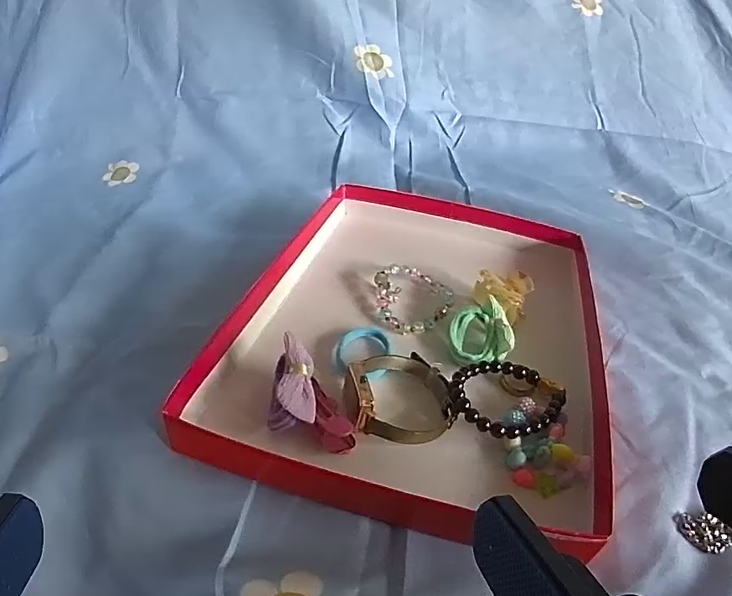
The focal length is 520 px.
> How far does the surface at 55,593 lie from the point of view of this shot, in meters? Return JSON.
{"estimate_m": 0.183}
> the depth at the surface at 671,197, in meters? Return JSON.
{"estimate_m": 0.516}
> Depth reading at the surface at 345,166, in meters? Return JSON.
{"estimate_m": 0.547}
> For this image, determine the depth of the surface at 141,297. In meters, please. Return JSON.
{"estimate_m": 0.370}
